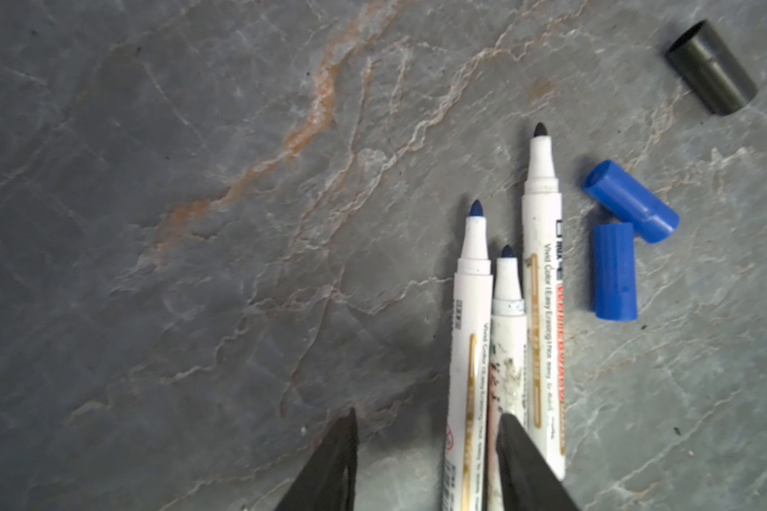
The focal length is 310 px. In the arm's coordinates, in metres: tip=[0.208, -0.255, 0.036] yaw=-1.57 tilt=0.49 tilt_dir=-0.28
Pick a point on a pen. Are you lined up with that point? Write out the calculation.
Pen: at (468, 385)
Going straight down, the gripper lands at: (407, 401)
Gap right in the image ≈ 0.020 m
Gap up in the image ≈ 0.009 m
Image right, in the arm's axes = (cos(yaw), sin(yaw)) = (cos(-1.57), sin(-1.57)) = (0.001, -1.000)
Image up, in the arm's axes = (-sin(yaw), cos(yaw)) = (1.000, 0.001)
Move = gap right · image right + gap up · image up = 0.020 · (0.001, -1.000) + 0.009 · (1.000, 0.001) = (0.009, -0.020) m
New position = tip + move = (0.208, -0.255) + (0.009, -0.020) = (0.217, -0.275) m
Distance to move = √(0.009² + (-0.020)²) = 0.022 m
Lined up (within 0.02 m)? 0.022 ≥ 0.02, so no
